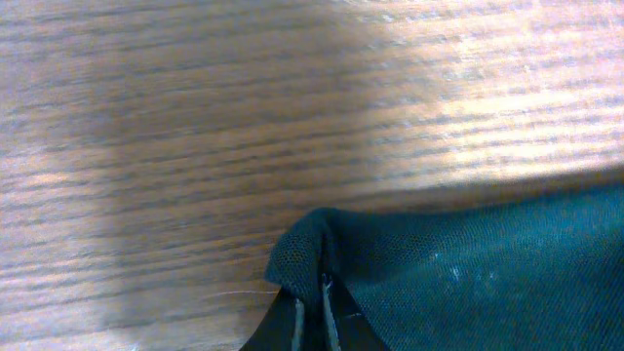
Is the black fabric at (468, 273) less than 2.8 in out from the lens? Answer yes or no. No
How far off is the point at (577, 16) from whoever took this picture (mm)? About 102 mm.
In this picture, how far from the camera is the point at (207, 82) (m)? Roughly 0.093 m from the viewpoint.
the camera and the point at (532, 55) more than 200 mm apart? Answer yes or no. No
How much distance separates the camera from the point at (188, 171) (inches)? The camera is 3.7 in from the point at (188, 171).
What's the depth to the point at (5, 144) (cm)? Maybe 9.0 cm.
